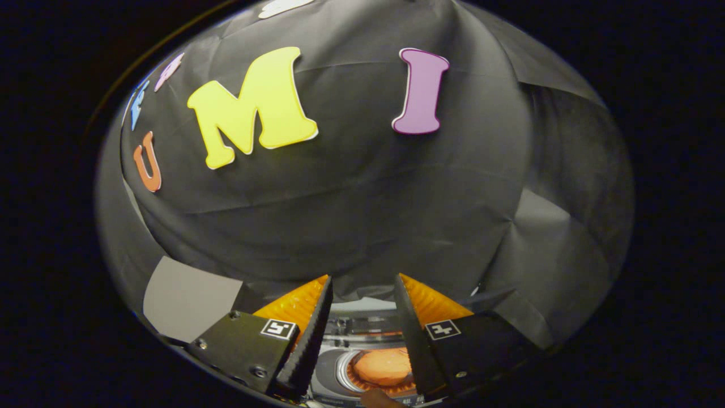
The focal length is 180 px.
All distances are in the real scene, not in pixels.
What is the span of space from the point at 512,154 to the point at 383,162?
0.41 m

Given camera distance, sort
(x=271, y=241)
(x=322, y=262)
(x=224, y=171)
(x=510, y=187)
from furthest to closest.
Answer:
1. (x=322, y=262)
2. (x=271, y=241)
3. (x=510, y=187)
4. (x=224, y=171)

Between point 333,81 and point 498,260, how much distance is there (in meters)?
0.86

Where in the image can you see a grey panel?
(187, 300)

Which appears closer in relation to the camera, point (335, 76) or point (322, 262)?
point (335, 76)

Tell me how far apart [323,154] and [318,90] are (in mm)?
177

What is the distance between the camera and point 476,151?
1.386 feet

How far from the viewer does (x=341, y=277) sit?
29.77 inches

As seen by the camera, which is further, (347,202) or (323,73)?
(347,202)

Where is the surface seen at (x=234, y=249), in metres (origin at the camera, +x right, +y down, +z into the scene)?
(-0.557, 0.208, 0.591)

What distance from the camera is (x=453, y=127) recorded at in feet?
1.28

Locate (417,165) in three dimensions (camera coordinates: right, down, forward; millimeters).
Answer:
(130, -123, 460)

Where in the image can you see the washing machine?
(362, 334)

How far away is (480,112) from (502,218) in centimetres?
41.0

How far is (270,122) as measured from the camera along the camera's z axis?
0.32 meters

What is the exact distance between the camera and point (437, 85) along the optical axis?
0.31 m

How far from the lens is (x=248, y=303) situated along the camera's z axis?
0.639 feet

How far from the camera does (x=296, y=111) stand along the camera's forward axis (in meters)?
0.32

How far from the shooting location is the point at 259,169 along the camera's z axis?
0.40 meters
